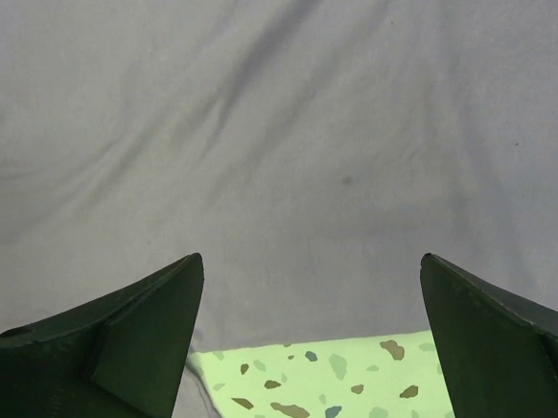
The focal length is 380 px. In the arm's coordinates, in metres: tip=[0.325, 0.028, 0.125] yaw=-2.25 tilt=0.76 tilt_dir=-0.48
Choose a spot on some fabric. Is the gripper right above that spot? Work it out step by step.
Fabric: pixel (313, 135)
Where the gripper would land: (343, 222)
Offset right in the image ≈ -0.020 m
Offset up in the image ≈ 0.058 m
Image right, in the arm's axes = (cos(yaw), sin(yaw)) = (cos(-2.25), sin(-2.25)) = (-0.628, -0.778)
Image up, in the arm's axes = (-sin(yaw), cos(yaw)) = (0.778, -0.628)
Move = offset right · image right + offset up · image up = -0.020 · (-0.628, -0.778) + 0.058 · (0.778, -0.628) = (0.058, -0.021) m
Goal = tip + move = (0.325, 0.028) + (0.058, -0.021) = (0.383, 0.007) m
Length of the move = √(0.058² + (-0.021)²) = 0.062 m
Lined up (within 0.02 m)? 0.062 ≥ 0.02, so no
